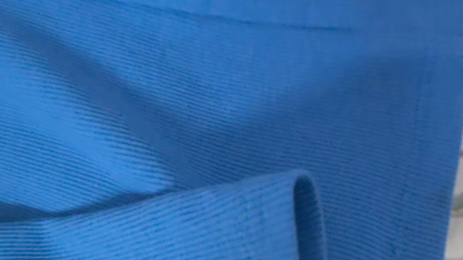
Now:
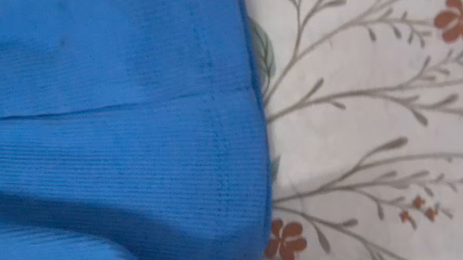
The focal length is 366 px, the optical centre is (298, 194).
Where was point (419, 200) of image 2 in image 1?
out of view
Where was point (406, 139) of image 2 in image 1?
out of view
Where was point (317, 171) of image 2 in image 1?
out of view
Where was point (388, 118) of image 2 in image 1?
out of view
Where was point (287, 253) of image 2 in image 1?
out of view
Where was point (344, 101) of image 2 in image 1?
out of view
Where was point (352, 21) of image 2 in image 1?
out of view
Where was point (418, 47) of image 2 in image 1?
out of view
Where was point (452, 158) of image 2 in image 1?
out of view
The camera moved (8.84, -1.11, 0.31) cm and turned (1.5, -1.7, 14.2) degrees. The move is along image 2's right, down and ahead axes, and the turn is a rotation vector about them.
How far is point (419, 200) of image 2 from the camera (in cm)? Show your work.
Match in image 1: out of view, so can't triangulate
Depth: about 12.6 cm
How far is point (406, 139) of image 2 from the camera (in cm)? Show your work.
Match in image 1: out of view, so can't triangulate
Depth: about 12.5 cm
